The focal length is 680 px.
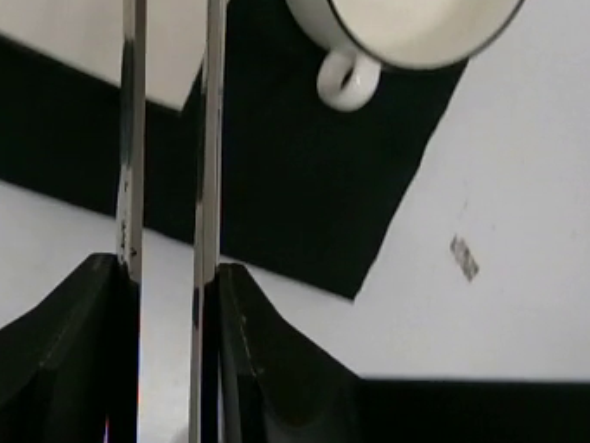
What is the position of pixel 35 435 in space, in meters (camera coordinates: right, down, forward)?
(-0.029, 0.024, 0.072)

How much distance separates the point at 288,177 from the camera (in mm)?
336

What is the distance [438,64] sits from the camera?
29.8cm

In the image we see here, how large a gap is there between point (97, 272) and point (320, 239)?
0.233 metres

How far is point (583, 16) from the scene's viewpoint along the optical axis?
1.299 feet

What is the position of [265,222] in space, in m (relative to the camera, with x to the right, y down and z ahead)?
(-0.015, 0.000, 0.340)

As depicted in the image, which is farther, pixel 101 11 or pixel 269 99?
pixel 269 99

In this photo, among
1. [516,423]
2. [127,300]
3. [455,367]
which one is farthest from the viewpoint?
[455,367]

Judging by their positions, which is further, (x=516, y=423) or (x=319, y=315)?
(x=319, y=315)

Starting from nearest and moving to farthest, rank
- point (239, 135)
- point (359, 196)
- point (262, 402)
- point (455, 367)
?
point (262, 402) → point (239, 135) → point (359, 196) → point (455, 367)

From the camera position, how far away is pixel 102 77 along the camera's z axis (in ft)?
0.909

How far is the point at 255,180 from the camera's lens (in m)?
0.330

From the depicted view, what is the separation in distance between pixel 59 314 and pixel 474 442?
8.4cm

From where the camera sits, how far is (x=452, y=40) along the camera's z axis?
0.307 metres

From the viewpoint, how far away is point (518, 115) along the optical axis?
1.304 feet

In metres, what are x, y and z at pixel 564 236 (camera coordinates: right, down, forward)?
(0.162, 0.008, 0.440)

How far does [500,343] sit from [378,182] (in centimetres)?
15.3

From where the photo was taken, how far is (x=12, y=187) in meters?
0.289

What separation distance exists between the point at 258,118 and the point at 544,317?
243 mm

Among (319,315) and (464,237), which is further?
(464,237)

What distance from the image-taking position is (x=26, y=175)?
11.22 inches

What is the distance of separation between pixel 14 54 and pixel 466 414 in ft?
0.889

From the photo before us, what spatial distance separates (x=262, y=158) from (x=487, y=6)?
11.9 centimetres
